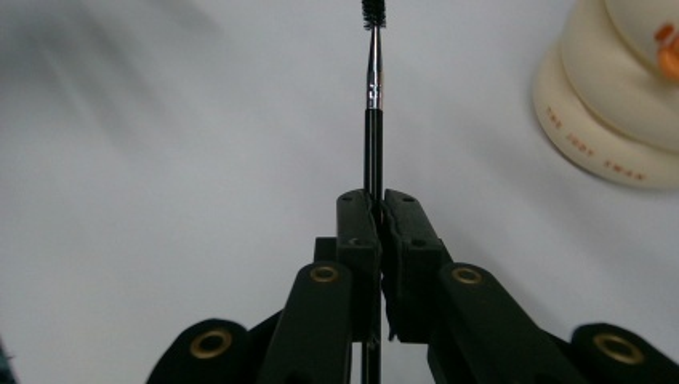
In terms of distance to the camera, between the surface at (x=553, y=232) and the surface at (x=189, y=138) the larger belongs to the surface at (x=189, y=138).
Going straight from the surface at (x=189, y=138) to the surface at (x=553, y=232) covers 21.3 cm.
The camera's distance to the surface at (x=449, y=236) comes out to 17.6 cm.
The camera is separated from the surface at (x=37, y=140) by 23.4 cm.
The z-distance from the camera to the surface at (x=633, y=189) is 17.4 cm.
